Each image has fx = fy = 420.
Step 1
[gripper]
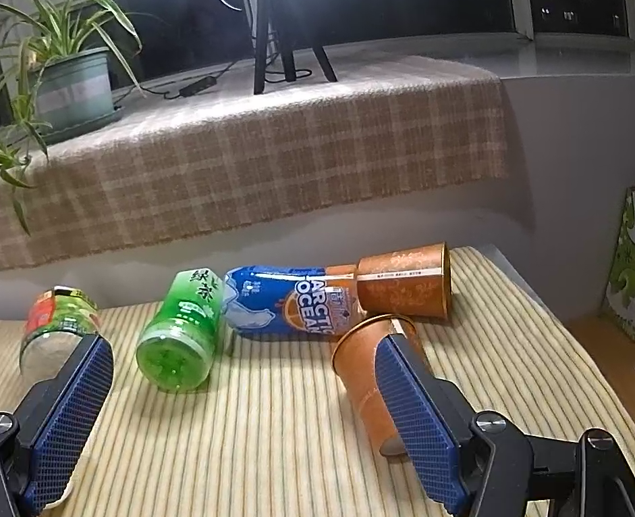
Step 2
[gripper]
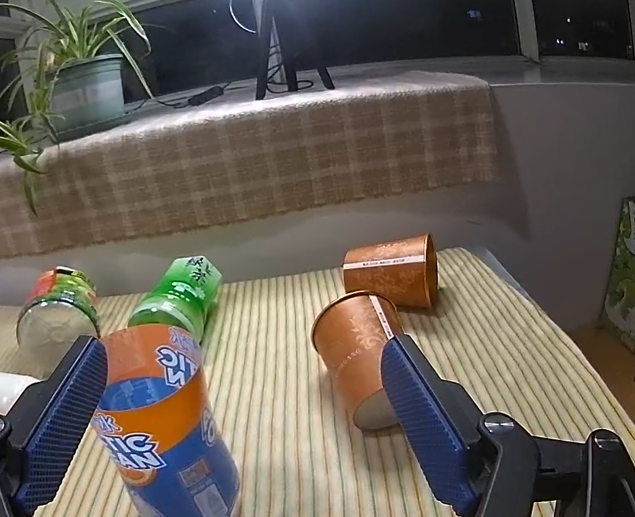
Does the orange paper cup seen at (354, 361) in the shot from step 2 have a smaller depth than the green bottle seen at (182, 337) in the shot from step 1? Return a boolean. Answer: True
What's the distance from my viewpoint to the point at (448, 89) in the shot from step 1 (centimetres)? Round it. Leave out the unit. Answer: 41
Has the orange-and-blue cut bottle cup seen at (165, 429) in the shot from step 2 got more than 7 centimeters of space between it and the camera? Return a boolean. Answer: True
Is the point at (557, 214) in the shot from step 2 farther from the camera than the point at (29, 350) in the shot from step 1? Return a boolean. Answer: True
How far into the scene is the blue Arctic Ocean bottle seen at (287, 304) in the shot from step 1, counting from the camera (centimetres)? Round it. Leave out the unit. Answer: 35
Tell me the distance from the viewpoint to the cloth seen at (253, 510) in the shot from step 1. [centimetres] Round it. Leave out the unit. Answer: 23
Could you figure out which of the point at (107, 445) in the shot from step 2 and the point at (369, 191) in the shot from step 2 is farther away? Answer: point at (369, 191) in the shot from step 2
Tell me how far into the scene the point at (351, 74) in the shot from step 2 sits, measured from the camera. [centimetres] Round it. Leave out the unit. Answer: 111
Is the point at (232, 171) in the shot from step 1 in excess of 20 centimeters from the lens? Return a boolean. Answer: True
